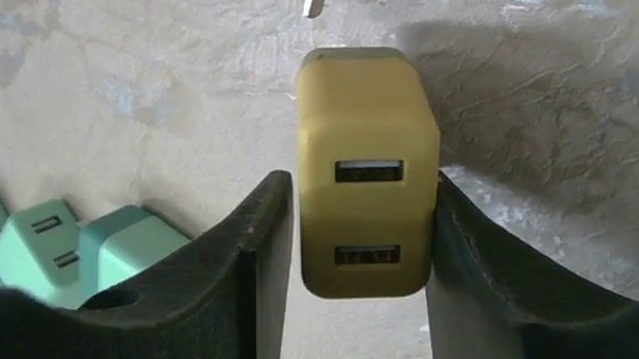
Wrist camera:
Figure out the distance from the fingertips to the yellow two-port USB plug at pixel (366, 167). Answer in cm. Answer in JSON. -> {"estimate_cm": 3.2}
